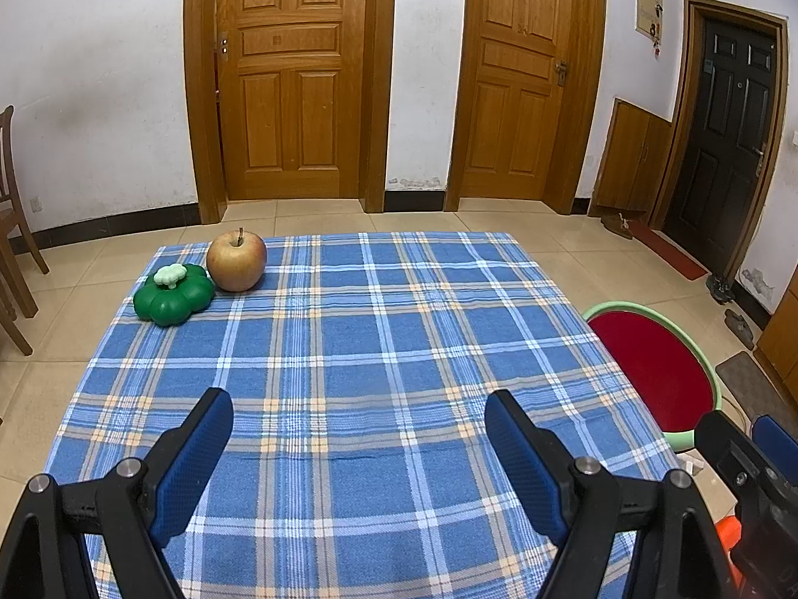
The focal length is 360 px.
### If this photo were placed immediately to the left of another photo, would the apple be closer to the join than to this photo's outer edge?
No

### If only the right half of the picture were kept, would the apple be cropped out?
Yes

